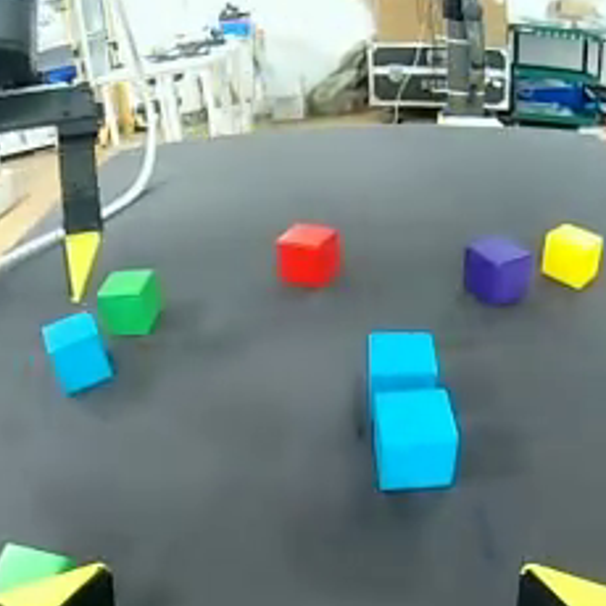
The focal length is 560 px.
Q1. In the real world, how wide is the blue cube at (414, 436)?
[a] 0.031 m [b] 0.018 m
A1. a

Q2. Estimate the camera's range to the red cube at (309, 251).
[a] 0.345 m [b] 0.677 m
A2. a

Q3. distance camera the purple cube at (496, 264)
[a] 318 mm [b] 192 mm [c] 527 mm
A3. a

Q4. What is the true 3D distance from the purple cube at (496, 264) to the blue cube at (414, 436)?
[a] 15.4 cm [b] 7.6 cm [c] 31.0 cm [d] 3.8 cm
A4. a

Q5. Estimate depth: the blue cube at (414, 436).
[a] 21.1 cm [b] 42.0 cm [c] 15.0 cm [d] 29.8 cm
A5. a

